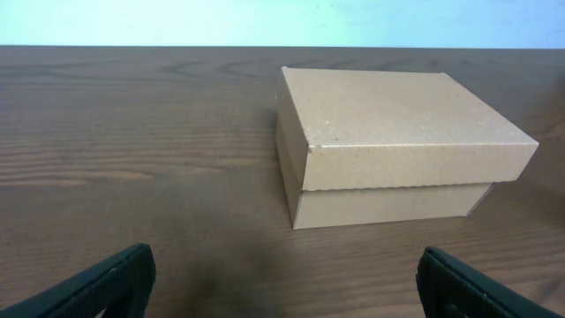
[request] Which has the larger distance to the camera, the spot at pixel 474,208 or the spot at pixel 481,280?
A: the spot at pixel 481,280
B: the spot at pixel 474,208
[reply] B
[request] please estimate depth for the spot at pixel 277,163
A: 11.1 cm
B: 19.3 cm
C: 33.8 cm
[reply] C
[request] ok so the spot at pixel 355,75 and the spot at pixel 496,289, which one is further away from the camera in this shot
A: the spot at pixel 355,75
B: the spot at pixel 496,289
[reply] A
